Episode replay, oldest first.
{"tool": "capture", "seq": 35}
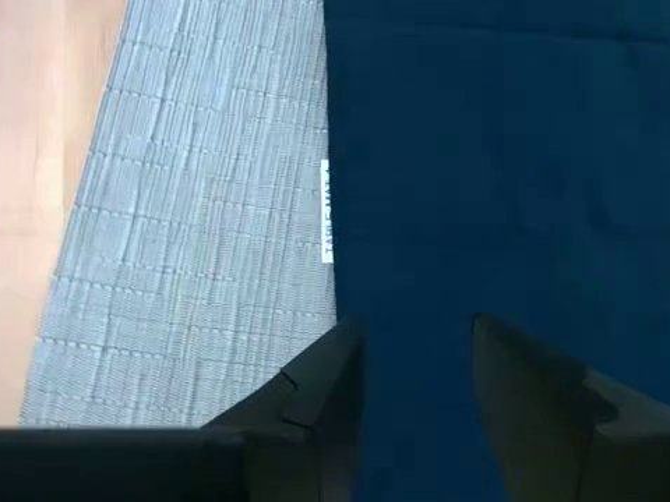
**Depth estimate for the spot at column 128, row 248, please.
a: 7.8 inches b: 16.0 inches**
a

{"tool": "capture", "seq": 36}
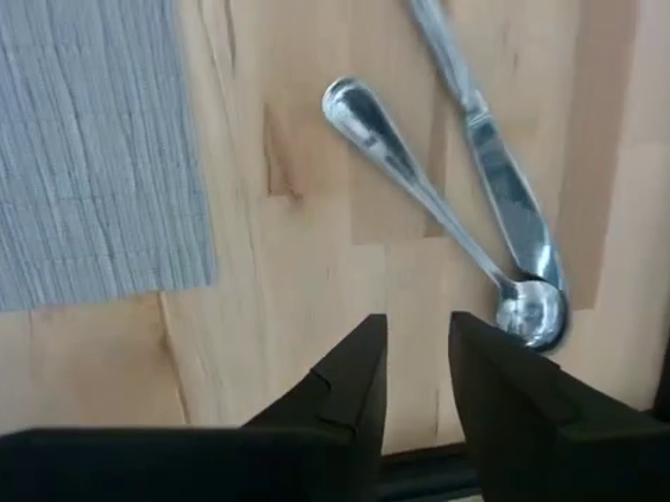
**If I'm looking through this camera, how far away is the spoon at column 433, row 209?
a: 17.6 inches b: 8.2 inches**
b

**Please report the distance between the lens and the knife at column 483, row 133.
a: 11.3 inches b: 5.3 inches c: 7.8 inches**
c

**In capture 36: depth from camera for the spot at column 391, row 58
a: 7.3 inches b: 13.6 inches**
a

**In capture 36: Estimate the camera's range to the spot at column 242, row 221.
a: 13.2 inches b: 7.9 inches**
b

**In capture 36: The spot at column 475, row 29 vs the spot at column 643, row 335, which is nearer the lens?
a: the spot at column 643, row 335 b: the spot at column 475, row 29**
b

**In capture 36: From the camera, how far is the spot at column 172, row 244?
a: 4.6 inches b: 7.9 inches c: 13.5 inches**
b

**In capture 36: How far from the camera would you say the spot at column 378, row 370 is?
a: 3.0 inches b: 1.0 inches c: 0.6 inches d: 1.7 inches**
a

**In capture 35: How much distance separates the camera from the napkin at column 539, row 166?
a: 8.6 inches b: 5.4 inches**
a

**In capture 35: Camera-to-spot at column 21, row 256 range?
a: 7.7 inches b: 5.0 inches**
a

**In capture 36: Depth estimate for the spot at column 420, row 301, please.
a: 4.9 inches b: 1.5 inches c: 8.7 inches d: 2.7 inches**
c

